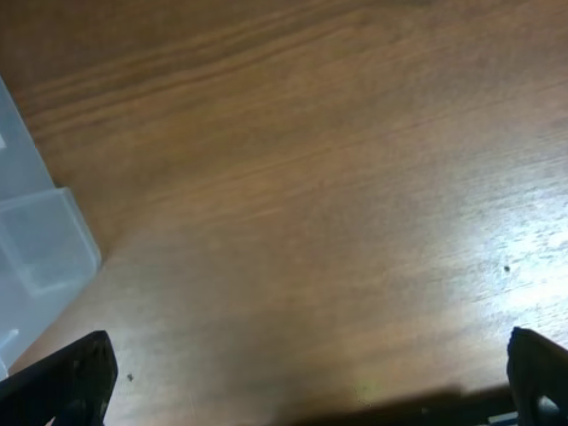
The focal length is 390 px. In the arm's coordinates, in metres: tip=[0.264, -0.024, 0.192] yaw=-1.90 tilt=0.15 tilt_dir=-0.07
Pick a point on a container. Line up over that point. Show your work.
Container: at (9, 253)
Where the gripper would land: (314, 181)
Offset right in the picture ≈ -0.244 m
Offset up in the picture ≈ -0.061 m
Picture right, in the arm's axes = (cos(yaw), sin(yaw)) = (cos(-1.90), sin(-1.90)) = (-0.323, -0.946)
Picture up, in the arm's axes = (-sin(yaw), cos(yaw)) = (0.946, -0.323)
Move = offset right × picture right + offset up × picture up = -0.244 × (-0.323, -0.946) + (-0.061) × (0.946, -0.323) = (0.021, 0.251) m
New position = tip + move = (0.264, -0.024) + (0.021, 0.251) = (0.285, 0.227) m
Length of the move = √(0.021² + 0.251²) = 0.252 m
Lined up to begin with (within 0.02 m)? 0.252 ≥ 0.02, so no
